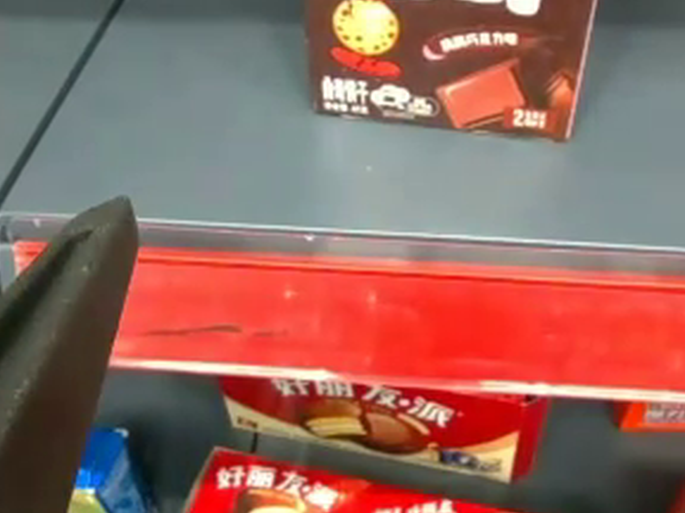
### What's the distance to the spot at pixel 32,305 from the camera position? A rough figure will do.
10 centimeters.

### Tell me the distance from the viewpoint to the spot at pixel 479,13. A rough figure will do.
It's about 24 centimeters away.

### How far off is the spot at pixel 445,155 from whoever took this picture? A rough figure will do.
26 centimeters, roughly.

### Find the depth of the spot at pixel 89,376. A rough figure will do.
Its depth is about 10 centimeters.

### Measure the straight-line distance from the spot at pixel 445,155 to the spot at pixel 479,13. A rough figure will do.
It's about 5 centimeters.

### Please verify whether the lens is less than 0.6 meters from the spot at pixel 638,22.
Yes

